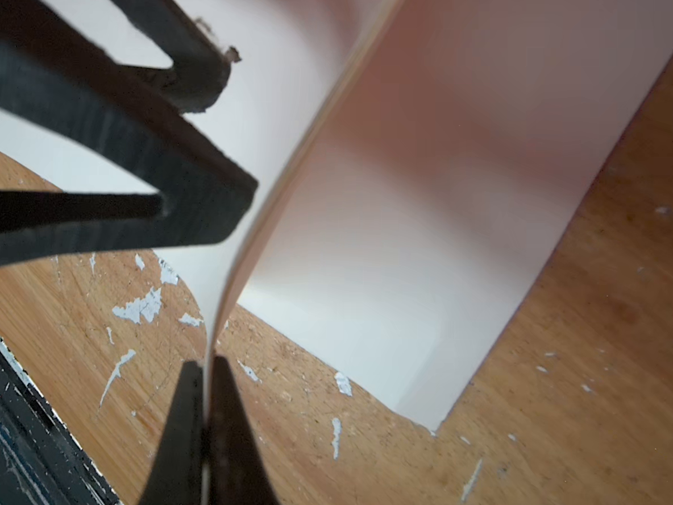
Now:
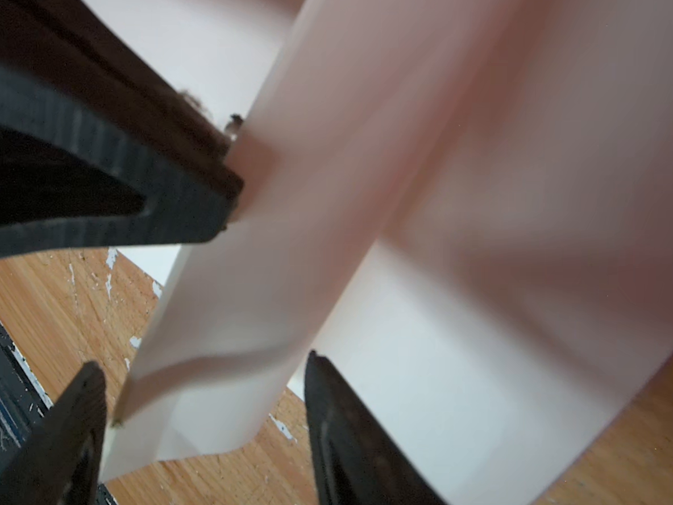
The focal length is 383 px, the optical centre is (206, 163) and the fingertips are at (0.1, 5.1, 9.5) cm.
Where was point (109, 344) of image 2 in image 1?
[91, 315]
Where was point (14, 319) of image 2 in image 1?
out of view
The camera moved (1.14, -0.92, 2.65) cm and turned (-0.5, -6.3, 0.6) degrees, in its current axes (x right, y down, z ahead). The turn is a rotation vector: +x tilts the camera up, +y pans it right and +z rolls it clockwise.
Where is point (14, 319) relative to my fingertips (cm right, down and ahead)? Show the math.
Match in image 1: out of view, so can't triangulate
Estimated depth ≈ 26.6 cm
Right of the camera ≈ -13.4 cm
Down from the camera ≈ 10.2 cm
Offset = (right, down, depth) − fingertips = (-13.4, 10.2, 26.6) − (0.1, 5.1, 9.5) = (-13.5, 5.1, 17.1) cm
Would closing now pinch that exact spot? no
